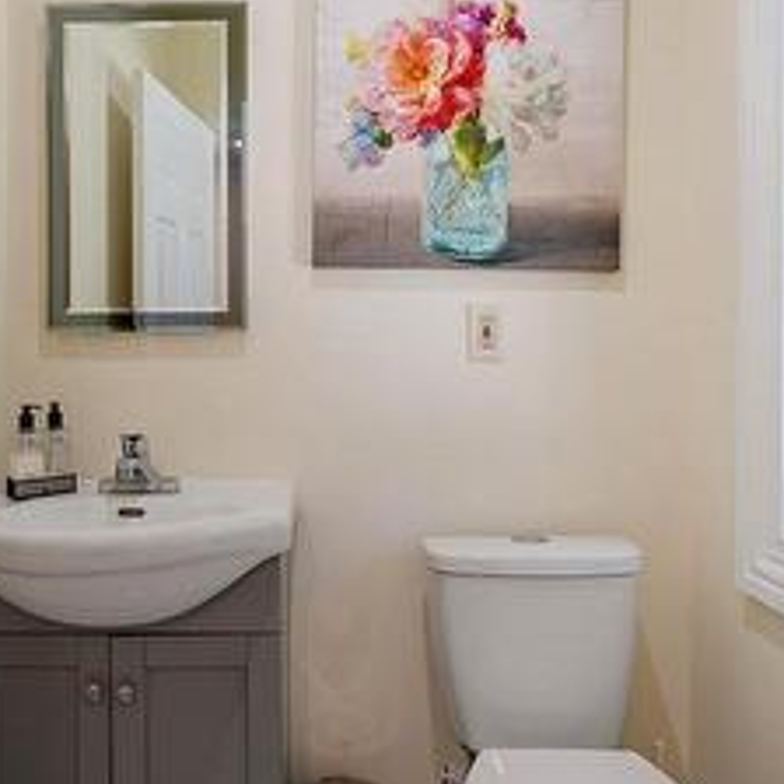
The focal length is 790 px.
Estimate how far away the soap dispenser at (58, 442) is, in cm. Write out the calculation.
Edges: (53, 400), (59, 474)
Real size ≈ 13.7 cm
Size in pixels = sqrt((59 - 53)^2 + (474 - 400)^2) = 74 px
Depth = focal length * real size / size in pixels = 790 * 13.7 / 74 = 146.3 cm
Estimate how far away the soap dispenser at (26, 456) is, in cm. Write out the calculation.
Edges: (37, 404), (23, 499)
Real size ≈ 17.0 cm
Size in pixels = sqrt((37 - 23)^2 + (499 - 404)^2) = 96 px
Depth = focal length * real size / size in pixels = 790 * 17.0 / 96 = 139.9 cm
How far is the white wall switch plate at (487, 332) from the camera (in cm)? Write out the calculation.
Edges: (485, 304), (485, 361)
Real size ≈ 10.7 cm
Size in pixels = 361 - 304 = 57 px
Depth = focal length * real size / size in pixels = 790 * 10.7 / 57 = 148.3 cm
